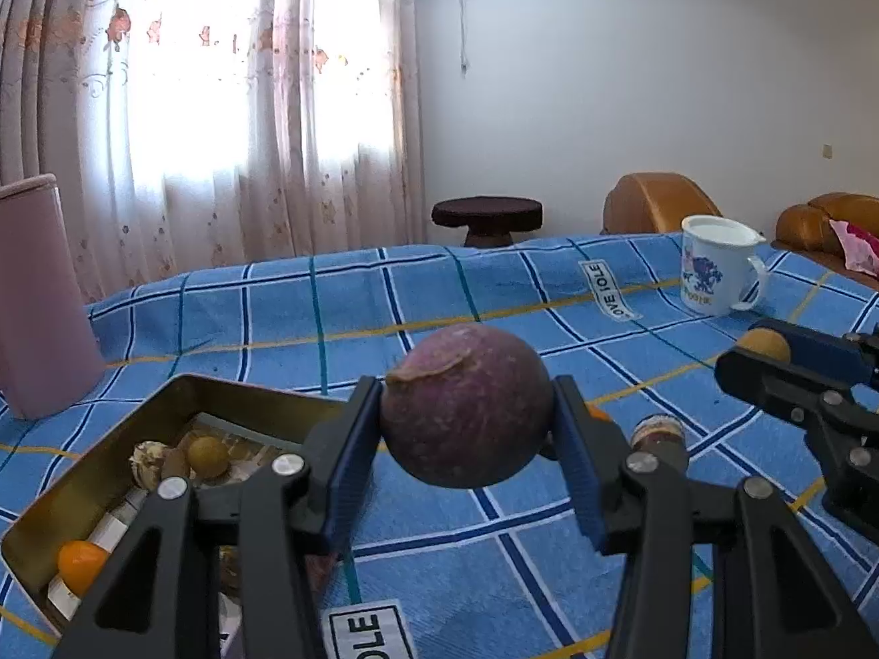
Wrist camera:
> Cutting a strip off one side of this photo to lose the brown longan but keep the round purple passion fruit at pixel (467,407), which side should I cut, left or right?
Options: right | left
left
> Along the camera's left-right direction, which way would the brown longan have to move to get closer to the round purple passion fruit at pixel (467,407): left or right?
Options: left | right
right
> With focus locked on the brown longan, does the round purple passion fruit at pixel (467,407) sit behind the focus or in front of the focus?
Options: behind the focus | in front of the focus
in front of the focus
